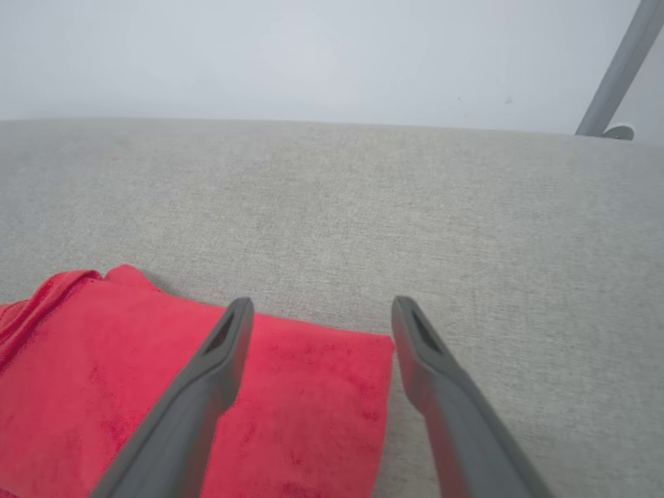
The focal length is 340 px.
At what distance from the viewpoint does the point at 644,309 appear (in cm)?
21.1

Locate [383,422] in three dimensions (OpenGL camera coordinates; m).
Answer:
(0.022, -0.075, -0.148)

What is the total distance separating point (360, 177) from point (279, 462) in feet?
0.752

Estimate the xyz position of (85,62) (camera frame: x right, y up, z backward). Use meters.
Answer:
(-0.408, 0.310, -0.528)

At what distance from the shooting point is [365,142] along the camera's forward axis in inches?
13.49

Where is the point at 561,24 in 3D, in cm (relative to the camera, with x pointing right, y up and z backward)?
(27.0, 26.4, -39.9)

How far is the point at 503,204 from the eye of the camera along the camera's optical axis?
275 millimetres

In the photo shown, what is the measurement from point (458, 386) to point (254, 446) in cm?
10.6

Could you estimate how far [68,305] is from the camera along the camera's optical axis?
184mm

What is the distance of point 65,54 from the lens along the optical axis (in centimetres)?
52.1

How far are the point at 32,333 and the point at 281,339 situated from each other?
13.7cm

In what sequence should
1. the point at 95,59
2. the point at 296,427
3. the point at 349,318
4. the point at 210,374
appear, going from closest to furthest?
the point at 210,374 → the point at 296,427 → the point at 349,318 → the point at 95,59

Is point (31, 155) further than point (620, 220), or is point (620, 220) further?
point (31, 155)

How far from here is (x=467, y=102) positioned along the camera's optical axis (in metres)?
0.488

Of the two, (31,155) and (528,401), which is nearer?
(528,401)

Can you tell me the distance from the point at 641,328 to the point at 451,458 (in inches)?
8.40

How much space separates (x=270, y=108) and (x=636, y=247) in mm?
490

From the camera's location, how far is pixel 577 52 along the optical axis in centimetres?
41.9

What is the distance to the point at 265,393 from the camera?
0.155 metres

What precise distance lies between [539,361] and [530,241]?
0.091 metres

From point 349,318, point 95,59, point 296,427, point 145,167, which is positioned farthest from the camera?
point 95,59

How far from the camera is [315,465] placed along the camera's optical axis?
138mm
